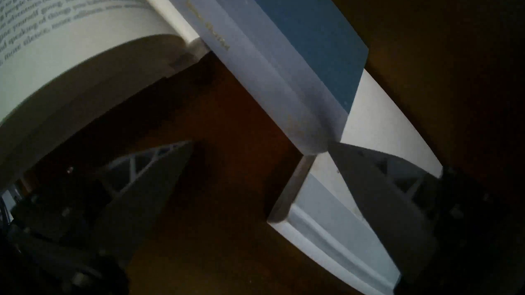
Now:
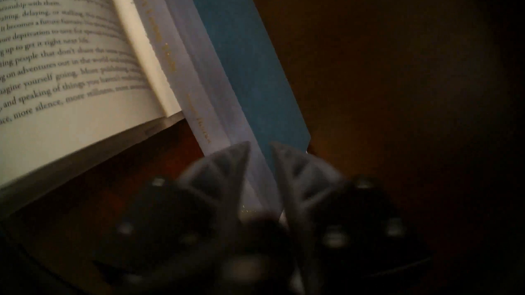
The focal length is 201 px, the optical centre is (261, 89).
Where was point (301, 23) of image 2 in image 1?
out of view
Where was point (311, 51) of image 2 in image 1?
out of view
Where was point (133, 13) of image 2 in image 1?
out of view
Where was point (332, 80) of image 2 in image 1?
out of view
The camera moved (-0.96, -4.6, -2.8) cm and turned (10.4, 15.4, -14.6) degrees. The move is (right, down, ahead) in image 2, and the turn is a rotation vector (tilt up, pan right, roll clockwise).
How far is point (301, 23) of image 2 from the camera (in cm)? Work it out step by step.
In image 1: out of view, so can't triangulate
Depth ≈ 25.2 cm
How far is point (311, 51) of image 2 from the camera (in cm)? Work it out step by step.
In image 1: out of view, so can't triangulate
Depth ≈ 25.6 cm
